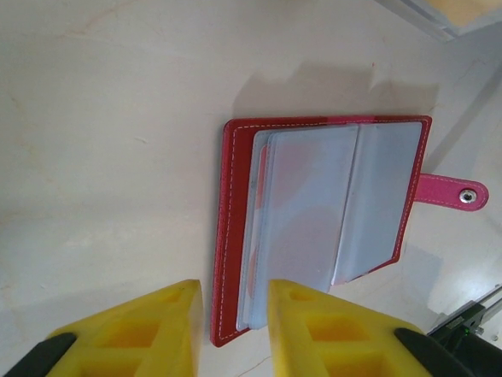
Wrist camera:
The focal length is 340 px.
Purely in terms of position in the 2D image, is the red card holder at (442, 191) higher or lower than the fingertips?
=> higher
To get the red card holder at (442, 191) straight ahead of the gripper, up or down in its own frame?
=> down
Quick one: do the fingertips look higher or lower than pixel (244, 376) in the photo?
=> higher
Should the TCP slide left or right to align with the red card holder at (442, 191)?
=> right
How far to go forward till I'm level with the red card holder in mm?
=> 133 millimetres
